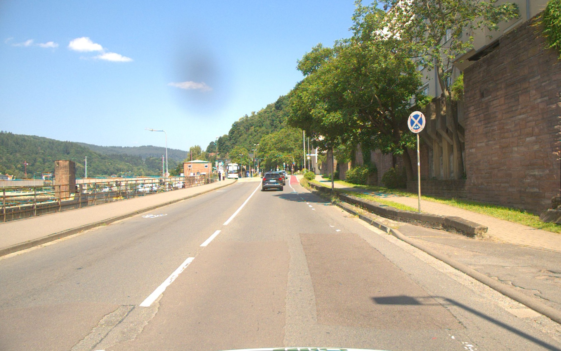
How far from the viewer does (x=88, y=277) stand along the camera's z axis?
7300mm

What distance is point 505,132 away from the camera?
1569 centimetres

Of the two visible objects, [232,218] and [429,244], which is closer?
[429,244]

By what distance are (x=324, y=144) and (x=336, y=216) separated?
12.4 metres

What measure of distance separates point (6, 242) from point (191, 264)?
240 inches

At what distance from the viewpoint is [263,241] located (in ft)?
35.1

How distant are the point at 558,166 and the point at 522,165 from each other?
184cm

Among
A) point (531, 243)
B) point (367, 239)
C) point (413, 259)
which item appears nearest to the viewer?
point (413, 259)

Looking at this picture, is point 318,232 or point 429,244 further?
point 318,232

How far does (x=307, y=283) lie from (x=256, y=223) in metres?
8.65

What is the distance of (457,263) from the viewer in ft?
26.1

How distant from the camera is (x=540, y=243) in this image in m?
9.42

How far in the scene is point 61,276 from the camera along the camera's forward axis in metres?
7.41

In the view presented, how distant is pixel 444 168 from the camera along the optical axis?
78.4 ft

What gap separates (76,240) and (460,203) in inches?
495

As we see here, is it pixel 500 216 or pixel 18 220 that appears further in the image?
pixel 18 220

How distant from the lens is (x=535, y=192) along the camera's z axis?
46.0ft

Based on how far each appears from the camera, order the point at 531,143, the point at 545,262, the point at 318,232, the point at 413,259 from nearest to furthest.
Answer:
1. the point at 545,262
2. the point at 413,259
3. the point at 318,232
4. the point at 531,143

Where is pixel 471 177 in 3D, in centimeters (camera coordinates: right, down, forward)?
(729, 17, 1846)

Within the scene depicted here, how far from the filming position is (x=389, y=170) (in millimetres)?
29355

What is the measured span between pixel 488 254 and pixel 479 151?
9.76 m

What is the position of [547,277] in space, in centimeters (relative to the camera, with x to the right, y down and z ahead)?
(378, 144, 680)

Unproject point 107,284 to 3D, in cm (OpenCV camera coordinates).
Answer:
(-250, 150, 666)
